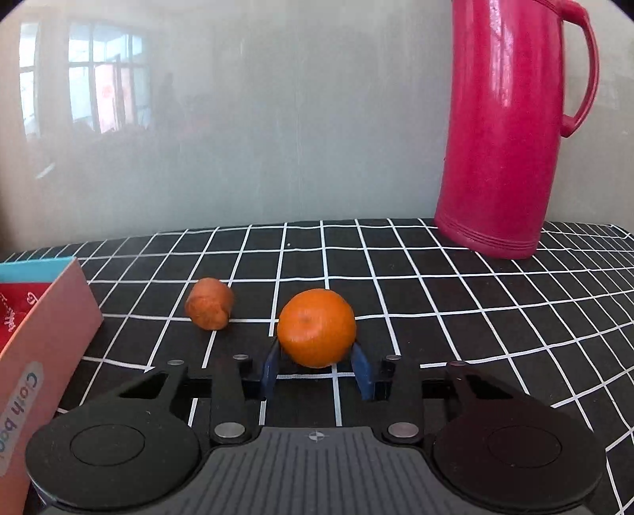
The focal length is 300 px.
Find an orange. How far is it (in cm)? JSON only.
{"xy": [317, 326], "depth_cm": 13.2}
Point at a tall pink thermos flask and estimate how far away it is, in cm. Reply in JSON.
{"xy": [507, 119], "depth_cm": 20.3}
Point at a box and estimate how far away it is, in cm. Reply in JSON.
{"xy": [64, 319], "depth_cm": 14.1}
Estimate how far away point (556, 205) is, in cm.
35.8
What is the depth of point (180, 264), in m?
0.261
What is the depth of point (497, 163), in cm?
22.9
